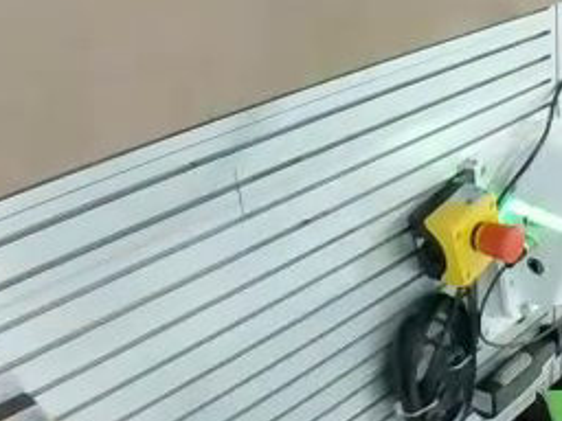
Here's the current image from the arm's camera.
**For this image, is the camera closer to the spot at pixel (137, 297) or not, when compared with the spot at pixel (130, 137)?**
No.

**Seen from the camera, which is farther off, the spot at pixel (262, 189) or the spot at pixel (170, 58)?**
The spot at pixel (262, 189).

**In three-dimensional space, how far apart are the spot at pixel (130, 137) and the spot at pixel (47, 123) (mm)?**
Approx. 49 millimetres.

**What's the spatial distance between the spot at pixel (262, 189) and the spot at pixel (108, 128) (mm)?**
Approx. 273 millimetres.

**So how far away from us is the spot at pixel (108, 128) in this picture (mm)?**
Approx. 400 millimetres.

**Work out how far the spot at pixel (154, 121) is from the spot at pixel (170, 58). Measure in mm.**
Approx. 35 millimetres.

